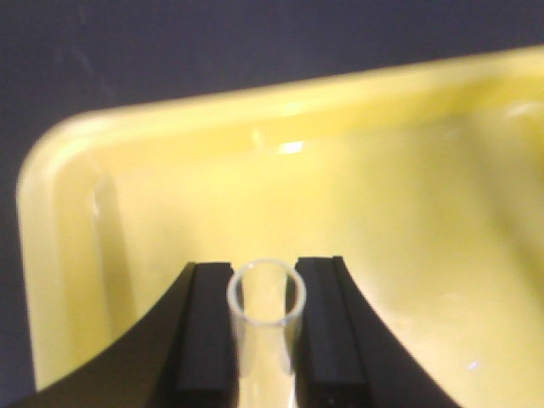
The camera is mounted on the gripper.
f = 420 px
What depth would a depth sensor at the camera report for pixel (79, 92) (mm)? A rough figure will do.
252
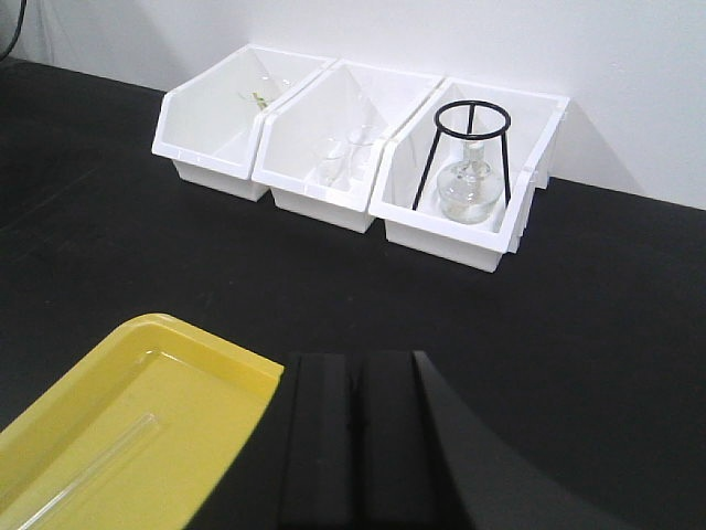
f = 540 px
What depth would a depth sensor at the camera report for pixel (547, 116) (mm)? A rough figure will do.
672
